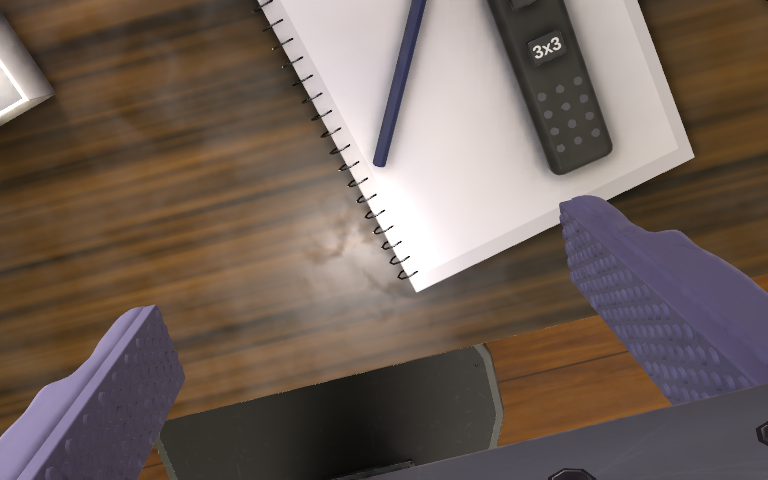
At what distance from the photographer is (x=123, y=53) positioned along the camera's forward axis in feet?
1.459

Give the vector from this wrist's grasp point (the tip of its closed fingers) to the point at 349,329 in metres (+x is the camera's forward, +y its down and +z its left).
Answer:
(0.329, 0.054, 0.021)

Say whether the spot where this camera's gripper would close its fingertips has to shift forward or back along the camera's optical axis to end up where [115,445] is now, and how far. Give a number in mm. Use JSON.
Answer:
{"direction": "back", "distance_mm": 43}

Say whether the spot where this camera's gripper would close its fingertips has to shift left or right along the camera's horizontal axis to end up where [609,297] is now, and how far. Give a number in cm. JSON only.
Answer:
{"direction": "right", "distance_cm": 5.5}

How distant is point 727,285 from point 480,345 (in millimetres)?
997

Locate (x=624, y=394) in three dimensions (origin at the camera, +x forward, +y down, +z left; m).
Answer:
(1.421, 0.325, -0.507)

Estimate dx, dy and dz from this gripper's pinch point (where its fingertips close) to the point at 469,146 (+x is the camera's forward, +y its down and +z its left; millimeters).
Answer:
(271, -78, -63)

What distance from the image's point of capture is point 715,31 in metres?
0.454

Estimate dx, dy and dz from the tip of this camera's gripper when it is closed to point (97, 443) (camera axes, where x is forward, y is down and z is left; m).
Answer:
(-0.050, 0.026, 0.052)

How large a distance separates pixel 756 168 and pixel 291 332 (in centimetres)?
36.1

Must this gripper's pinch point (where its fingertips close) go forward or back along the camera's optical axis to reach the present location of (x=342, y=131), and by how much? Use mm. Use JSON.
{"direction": "forward", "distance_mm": 265}

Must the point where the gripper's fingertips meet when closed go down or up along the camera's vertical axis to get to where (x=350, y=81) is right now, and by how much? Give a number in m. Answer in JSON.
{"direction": "up", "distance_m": 0.118}

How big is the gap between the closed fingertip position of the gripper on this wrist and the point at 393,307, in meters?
0.327

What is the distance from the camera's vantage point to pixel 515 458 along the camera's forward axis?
7.1cm

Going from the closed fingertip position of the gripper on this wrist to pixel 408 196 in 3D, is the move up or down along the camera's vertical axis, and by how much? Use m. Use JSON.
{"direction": "up", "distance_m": 0.045}

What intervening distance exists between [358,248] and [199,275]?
4.67 inches

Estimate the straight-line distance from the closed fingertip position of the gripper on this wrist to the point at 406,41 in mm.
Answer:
279

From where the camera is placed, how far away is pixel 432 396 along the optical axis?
111.9 centimetres

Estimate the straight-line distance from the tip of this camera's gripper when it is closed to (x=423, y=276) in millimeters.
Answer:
302

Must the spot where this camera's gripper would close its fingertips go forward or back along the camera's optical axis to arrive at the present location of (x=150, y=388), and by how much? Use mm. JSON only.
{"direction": "back", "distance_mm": 20}
